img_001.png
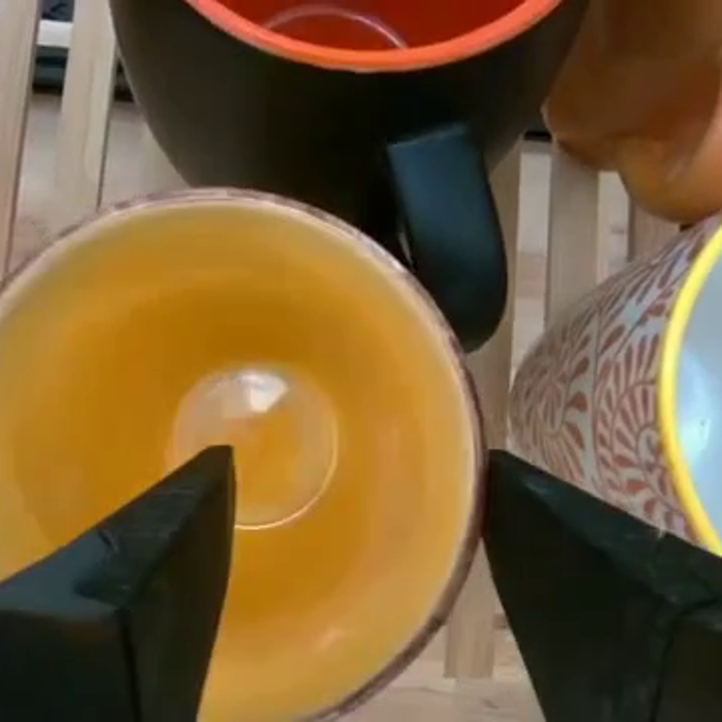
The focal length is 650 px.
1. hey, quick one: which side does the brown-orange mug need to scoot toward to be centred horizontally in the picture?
Left.
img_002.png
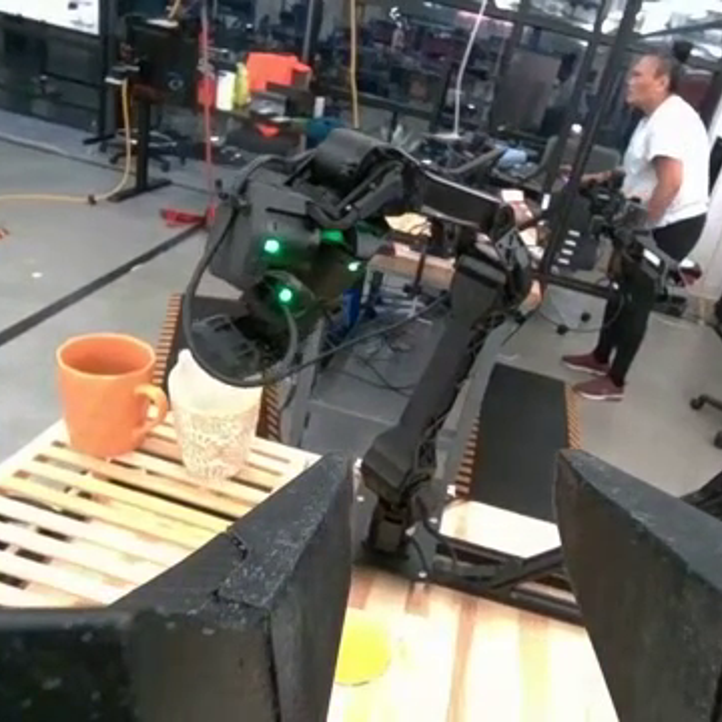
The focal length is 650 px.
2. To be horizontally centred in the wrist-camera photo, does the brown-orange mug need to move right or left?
Right.
